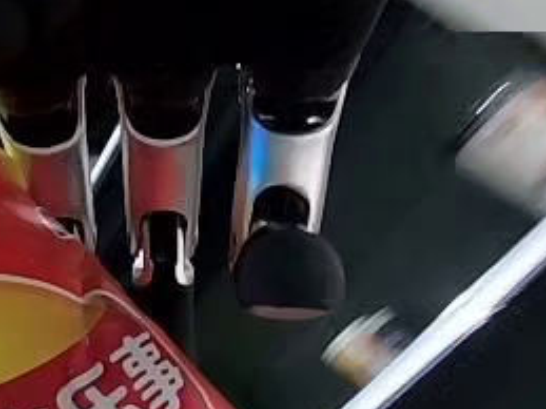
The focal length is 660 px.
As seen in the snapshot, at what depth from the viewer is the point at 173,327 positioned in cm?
14.9

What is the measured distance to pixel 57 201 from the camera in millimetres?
133

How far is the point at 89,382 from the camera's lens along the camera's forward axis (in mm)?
87

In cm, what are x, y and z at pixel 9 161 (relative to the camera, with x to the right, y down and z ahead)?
(-5.2, -0.9, 12.9)

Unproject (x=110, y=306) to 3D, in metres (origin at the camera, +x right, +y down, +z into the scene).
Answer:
(-0.025, 0.015, 0.099)

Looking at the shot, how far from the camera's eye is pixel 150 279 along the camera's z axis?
14.6 centimetres

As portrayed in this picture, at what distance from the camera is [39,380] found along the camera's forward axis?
83mm

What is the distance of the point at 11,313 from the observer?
0.286 feet

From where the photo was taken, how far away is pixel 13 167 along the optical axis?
0.13 metres

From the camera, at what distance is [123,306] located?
10.1cm

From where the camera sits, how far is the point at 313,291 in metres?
0.12
